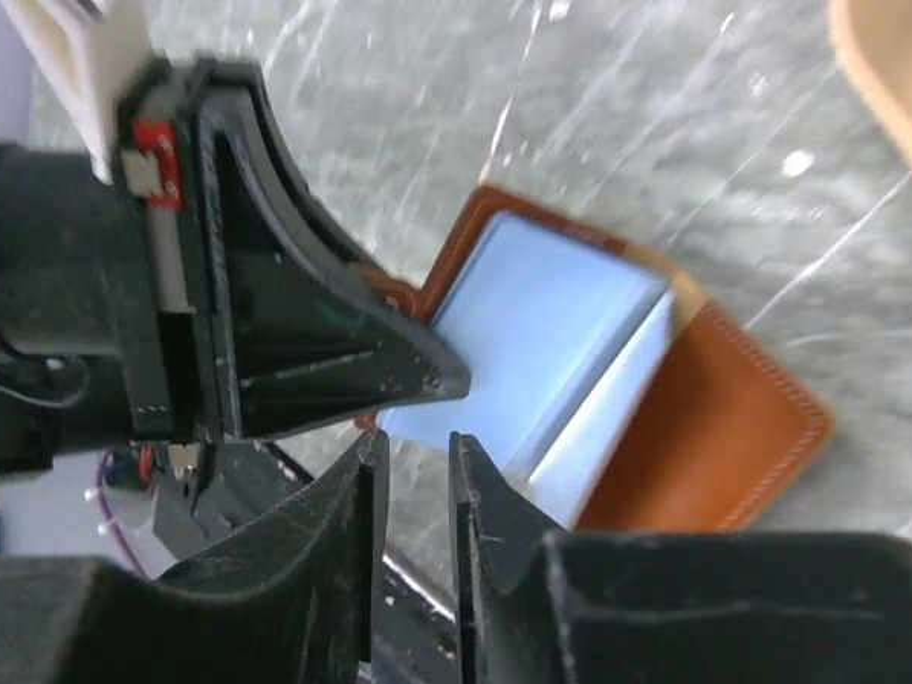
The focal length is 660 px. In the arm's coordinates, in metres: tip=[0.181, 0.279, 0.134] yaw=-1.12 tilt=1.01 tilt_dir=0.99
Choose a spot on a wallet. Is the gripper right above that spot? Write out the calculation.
Wallet: at (726, 428)
Spot straight below the gripper: (603, 407)
Gap right in the image ≈ 0.040 m
Gap up in the image ≈ -0.003 m
Image right, in the arm's axes = (cos(yaw), sin(yaw)) = (cos(-1.12), sin(-1.12)) = (0.436, -0.900)
Image up, in the arm's axes = (-sin(yaw), cos(yaw)) = (0.900, 0.436)
Move = gap right · image right + gap up · image up = 0.040 · (0.436, -0.900) + (-0.003) · (0.900, 0.436) = (0.015, -0.037) m
Goal = tip + move = (0.181, 0.279) + (0.015, -0.037) = (0.196, 0.242) m
Length of the move = √(0.015² + (-0.037)²) = 0.040 m
Lined up (within 0.02 m)? 0.040 ≥ 0.02, so no
